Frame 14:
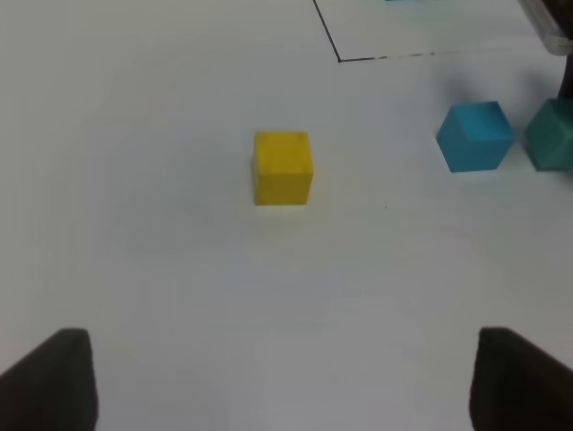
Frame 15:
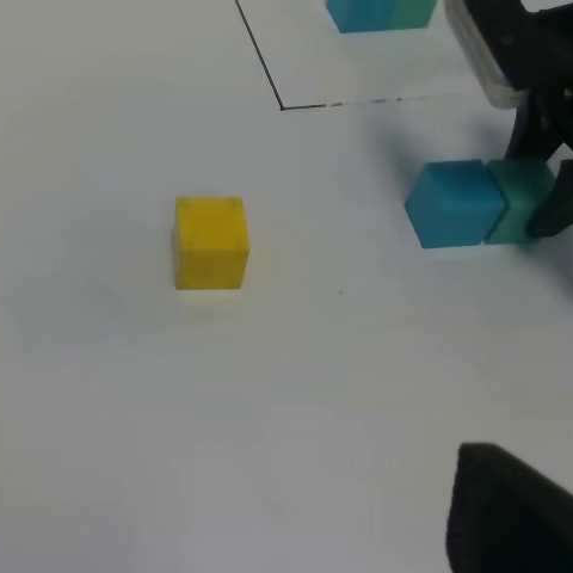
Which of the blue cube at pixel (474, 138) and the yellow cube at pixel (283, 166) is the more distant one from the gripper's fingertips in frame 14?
the blue cube
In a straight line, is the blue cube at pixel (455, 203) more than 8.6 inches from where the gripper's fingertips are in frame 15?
yes
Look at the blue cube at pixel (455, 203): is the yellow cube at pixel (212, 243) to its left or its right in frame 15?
left
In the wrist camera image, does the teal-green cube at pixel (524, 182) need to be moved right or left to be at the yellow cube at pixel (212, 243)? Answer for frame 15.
left
